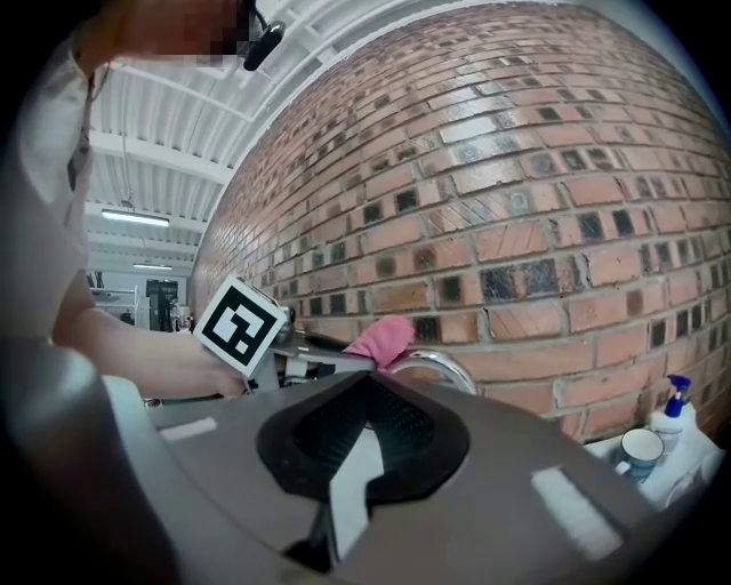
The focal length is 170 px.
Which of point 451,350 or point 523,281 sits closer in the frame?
point 523,281

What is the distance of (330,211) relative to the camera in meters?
0.419

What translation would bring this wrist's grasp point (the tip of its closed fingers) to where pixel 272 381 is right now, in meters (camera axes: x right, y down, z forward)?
(-0.079, 0.030, 0.028)

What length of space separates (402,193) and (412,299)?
0.683 ft

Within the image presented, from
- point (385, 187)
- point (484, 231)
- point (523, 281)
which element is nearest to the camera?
point (523, 281)

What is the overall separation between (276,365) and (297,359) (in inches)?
0.84

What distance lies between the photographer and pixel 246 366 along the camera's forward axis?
0.395 ft

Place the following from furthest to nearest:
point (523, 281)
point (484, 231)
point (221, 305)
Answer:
point (484, 231) > point (523, 281) > point (221, 305)

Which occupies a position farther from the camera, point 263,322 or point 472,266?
point 472,266

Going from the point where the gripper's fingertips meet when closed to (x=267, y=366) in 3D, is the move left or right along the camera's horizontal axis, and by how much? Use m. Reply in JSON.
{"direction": "left", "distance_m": 0.080}

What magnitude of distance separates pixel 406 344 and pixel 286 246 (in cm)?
50.2

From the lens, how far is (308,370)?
16.1 cm

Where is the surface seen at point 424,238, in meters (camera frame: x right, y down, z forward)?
(0.100, -0.089, 0.287)

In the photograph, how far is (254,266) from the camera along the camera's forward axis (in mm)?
685

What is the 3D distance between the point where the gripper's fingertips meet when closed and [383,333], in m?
0.101

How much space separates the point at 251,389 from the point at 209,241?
2.568 metres

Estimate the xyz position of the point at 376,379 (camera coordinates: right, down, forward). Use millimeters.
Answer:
(5, 54, 96)

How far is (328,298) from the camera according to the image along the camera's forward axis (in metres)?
0.409

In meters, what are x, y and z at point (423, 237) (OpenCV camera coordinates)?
(0.098, -0.092, 0.288)

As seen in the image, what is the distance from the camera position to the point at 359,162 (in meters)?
0.376

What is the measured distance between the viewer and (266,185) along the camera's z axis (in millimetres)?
690

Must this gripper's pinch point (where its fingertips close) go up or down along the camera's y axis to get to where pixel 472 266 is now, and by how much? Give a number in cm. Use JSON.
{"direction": "up", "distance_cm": 8.8}

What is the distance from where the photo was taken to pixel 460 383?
0.565 feet

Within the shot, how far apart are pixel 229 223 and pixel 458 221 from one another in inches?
59.89

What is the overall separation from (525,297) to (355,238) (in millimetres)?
331

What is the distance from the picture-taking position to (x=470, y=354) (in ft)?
0.778

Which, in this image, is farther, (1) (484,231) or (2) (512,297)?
(1) (484,231)
